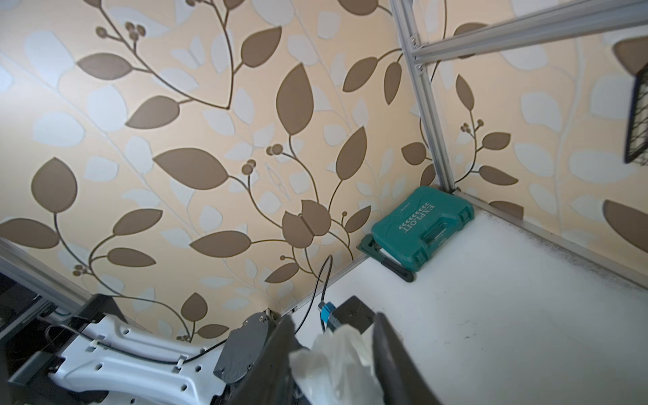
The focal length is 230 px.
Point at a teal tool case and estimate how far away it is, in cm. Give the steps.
Location: (433, 214)
Edges: (389, 253), (452, 194)
Size in the image = sqrt((452 - 389)^2 + (253 - 194)^2) = 86 px
Real size ≈ 24.3 cm
Depth = focal length * real size / size in the image = 230 * 24.3 / 86 = 65.0 cm
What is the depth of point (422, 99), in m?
0.646
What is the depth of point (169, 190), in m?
0.547
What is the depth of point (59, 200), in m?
0.494
